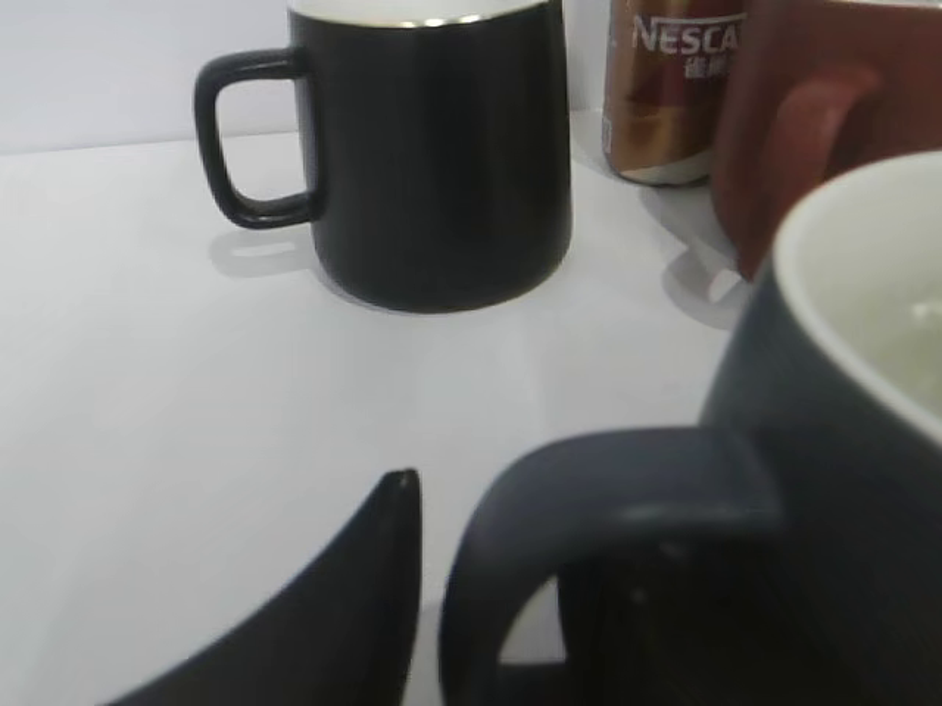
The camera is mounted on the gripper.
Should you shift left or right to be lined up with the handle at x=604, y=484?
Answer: Pretty sure it's right.
